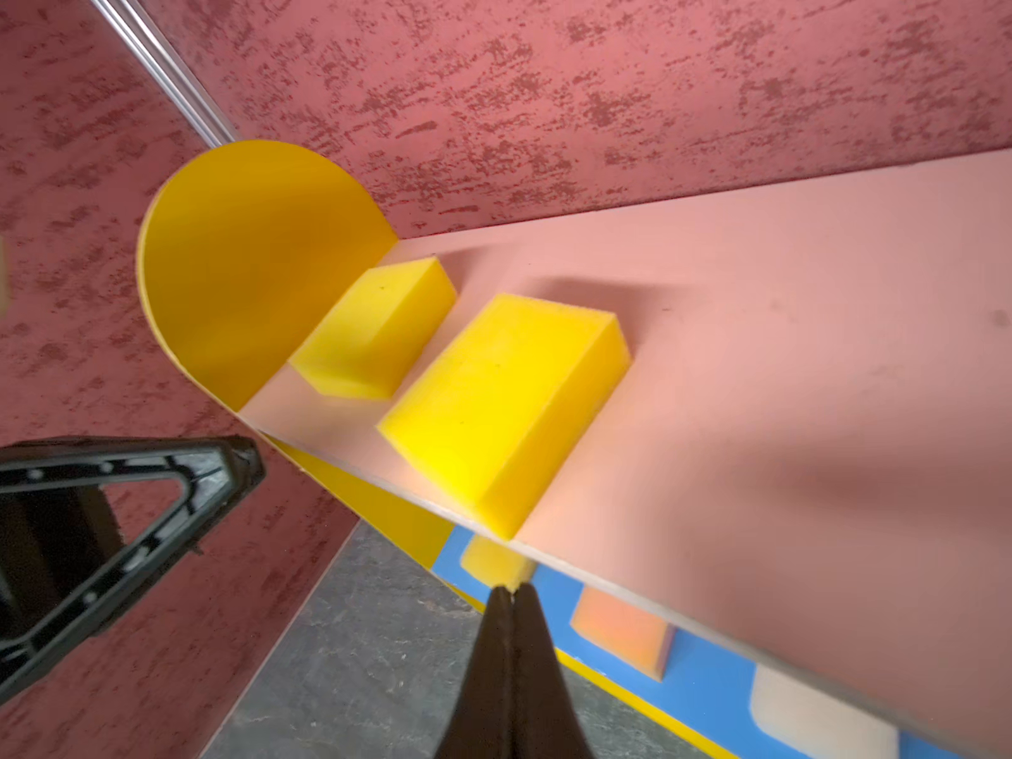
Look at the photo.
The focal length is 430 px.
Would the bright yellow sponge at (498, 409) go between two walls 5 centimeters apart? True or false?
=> false
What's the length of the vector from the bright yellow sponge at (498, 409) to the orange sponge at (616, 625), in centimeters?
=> approx. 26.1 centimeters
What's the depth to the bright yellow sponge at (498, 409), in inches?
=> approx. 6.2 inches
